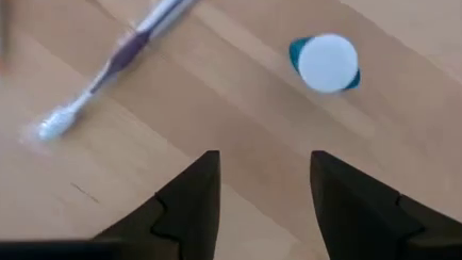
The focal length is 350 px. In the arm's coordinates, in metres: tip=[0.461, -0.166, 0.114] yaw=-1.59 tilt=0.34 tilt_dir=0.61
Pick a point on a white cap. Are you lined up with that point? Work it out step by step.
White cap: at (326, 62)
Where the gripper would land: (291, 120)
Offset right in the image ≈ 0.017 m
Offset up in the image ≈ 0.034 m
Image right, in the arm's axes = (cos(yaw), sin(yaw)) = (cos(-1.59), sin(-1.59)) = (-0.019, -1.000)
Image up, in the arm's axes = (-sin(yaw), cos(yaw)) = (1.000, -0.019)
Move = offset right × image right + offset up × image up = 0.017 × (-0.019, -1.000) + 0.034 × (1.000, -0.019) = (0.034, -0.018) m
Goal = tip + move = (0.461, -0.166) + (0.034, -0.018) = (0.495, -0.184) m
Distance to move = √(0.034² + (-0.018)²) = 0.038 m
Lined up (within 0.02 m)? 0.038 ≥ 0.02, so no
